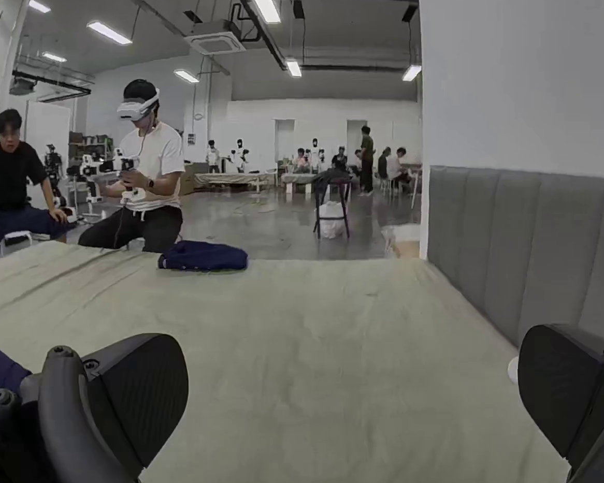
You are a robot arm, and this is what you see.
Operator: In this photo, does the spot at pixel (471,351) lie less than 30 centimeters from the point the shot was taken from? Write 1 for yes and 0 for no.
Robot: 0
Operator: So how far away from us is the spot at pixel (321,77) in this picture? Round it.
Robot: 761 centimeters.
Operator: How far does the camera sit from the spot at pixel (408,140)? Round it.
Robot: 776 centimeters.
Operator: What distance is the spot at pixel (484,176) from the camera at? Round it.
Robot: 63 centimeters.
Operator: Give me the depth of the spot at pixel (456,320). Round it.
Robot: 66 centimeters.
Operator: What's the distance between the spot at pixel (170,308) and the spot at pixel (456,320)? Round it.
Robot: 75 centimeters.
